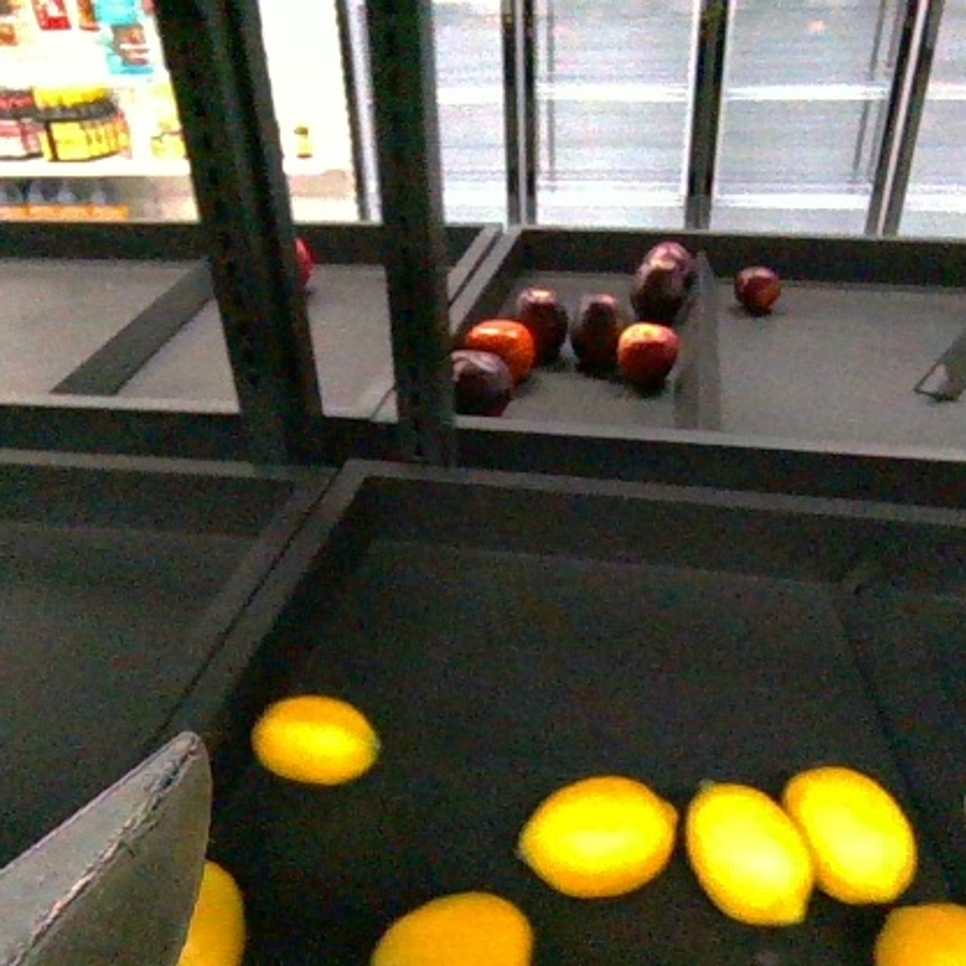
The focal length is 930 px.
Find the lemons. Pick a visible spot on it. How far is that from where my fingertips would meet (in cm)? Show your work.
Where the fingertips would meet: at (585, 774), depth ≈ 10.0 cm
Lemons: at (598, 837), depth ≈ 51.5 cm
Forward = object depth - fingertip depth = 51.5 - 10.0 = 41.5 cm
Right of the fingertips ≈ 4.0 cm
Down from the fingertips ≈ 12.9 cm
Total distance = √(forward² + right² + down²) = √(41.5² + 4.0² + 12.9²) = 43.6 cm
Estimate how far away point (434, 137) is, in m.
0.720
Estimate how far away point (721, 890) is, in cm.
50.6
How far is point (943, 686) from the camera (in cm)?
68.6
